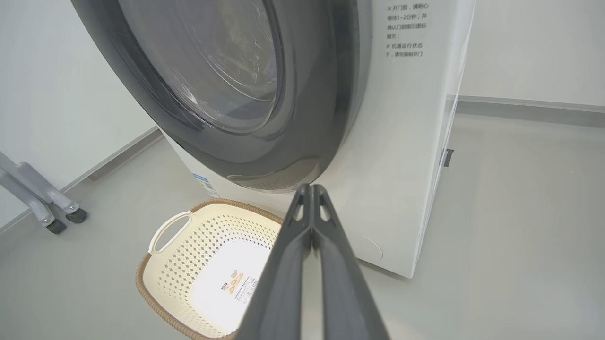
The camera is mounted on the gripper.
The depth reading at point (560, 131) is 0.570 m.
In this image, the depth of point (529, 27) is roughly 0.548 m.
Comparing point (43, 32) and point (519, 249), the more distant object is point (43, 32).
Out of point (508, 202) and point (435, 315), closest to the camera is point (435, 315).
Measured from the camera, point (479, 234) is 0.455 m away.
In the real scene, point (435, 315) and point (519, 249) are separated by 0.203 m, point to point.
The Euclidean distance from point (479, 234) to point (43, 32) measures 1.417 m.
